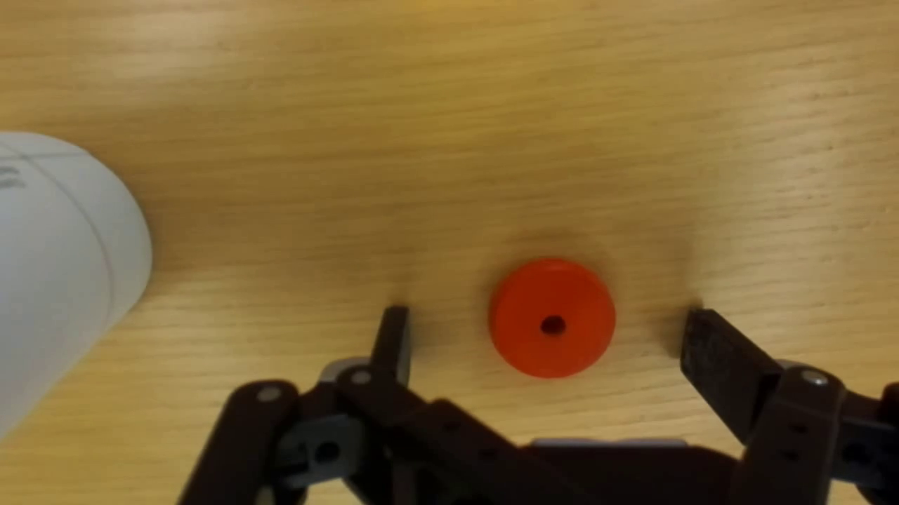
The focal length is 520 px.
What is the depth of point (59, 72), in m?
0.134
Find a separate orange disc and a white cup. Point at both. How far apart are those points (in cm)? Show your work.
Separate orange disc: at (550, 307), depth ≈ 14.8 cm
White cup: at (76, 253), depth ≈ 12.0 cm
Difference across the image ≈ 11.7 cm
Depth difference = 14.8 - 12.0 = 2.8 cm
Straight-line distance = sqrt(difference across the image^2 + depth difference^2) = sqrt(11.7^2 + 2.8^2) = 12.0 cm
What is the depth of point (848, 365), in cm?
16.6
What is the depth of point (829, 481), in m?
0.081
